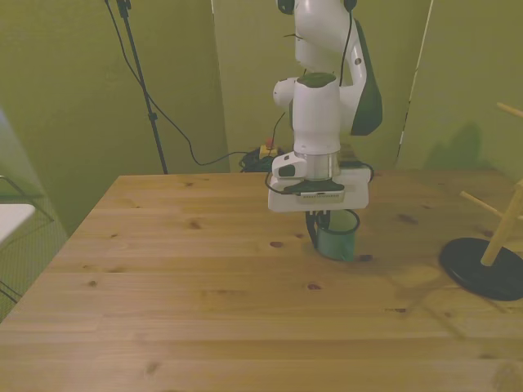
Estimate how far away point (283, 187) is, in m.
0.627
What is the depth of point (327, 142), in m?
0.560
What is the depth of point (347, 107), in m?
0.604
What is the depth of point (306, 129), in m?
0.553
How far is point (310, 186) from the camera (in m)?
0.622
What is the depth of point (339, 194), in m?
0.621
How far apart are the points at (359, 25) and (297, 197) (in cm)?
37.7
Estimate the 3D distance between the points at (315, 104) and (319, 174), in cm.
12.3
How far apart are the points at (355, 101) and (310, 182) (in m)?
0.174
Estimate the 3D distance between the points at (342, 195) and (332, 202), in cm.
2.5
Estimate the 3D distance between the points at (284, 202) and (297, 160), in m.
0.097
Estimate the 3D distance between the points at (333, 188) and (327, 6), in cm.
37.4
